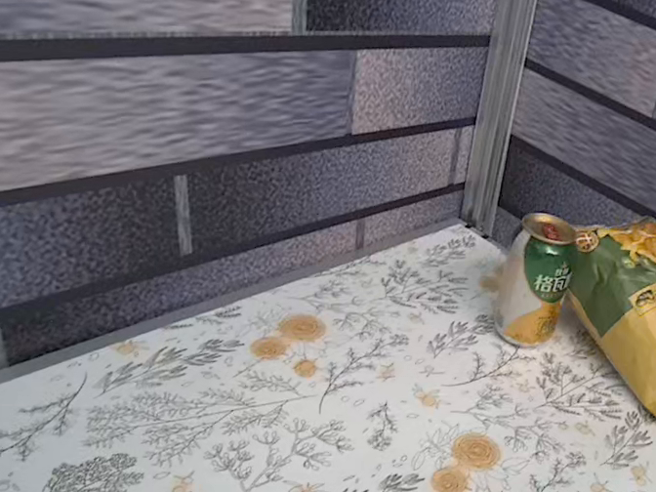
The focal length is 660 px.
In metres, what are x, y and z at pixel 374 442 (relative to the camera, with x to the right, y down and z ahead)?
(0.036, 0.145, 0.524)

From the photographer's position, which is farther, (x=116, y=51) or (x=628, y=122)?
(x=628, y=122)

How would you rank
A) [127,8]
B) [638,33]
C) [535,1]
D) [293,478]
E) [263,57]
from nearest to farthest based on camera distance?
1. [293,478]
2. [127,8]
3. [263,57]
4. [638,33]
5. [535,1]

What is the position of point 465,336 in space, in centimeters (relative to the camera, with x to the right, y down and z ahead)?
(13.5, 8.3, 64.9)

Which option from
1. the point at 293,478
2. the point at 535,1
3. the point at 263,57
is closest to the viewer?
the point at 293,478

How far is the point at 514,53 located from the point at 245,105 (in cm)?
34.9

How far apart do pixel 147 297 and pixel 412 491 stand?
0.309 meters

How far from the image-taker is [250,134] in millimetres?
673

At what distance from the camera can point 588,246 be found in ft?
2.023

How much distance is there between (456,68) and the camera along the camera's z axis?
81.3 cm

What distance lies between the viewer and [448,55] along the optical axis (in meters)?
0.796

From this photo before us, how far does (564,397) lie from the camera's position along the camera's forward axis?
0.579 m

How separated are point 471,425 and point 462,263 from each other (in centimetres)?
26.3

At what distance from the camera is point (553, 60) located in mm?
792

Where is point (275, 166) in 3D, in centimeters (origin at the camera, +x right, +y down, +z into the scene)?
(-4.1, -6.9, 70.4)

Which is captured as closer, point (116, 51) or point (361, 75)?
point (116, 51)

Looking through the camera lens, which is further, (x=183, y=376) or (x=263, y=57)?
(x=263, y=57)

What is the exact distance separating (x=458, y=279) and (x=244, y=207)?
0.745ft

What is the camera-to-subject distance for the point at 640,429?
0.544 meters

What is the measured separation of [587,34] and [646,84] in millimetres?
93

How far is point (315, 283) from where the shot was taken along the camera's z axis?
0.709 metres

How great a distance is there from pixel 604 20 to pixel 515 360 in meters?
0.385

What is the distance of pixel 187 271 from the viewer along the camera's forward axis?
68.9cm
